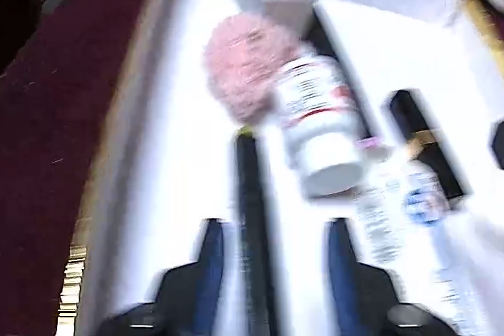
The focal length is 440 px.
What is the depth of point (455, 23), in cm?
31.9
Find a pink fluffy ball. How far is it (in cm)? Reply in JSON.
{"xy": [245, 68], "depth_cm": 21.2}
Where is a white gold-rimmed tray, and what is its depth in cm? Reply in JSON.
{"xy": [141, 97], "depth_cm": 20.7}
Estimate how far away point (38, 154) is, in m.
0.180
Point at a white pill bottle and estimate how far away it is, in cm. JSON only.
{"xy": [316, 125], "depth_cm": 19.4}
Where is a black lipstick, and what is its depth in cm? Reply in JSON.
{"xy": [427, 147], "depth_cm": 22.2}
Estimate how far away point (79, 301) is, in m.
0.113
